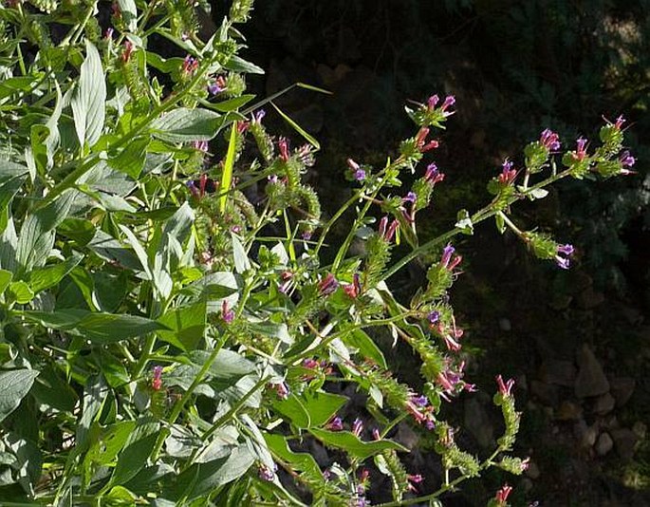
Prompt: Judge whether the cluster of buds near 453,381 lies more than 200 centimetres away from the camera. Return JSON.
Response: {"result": false}

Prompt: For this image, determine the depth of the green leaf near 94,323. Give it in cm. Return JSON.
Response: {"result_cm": 88.9}

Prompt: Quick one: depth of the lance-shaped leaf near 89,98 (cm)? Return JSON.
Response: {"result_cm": 92.2}

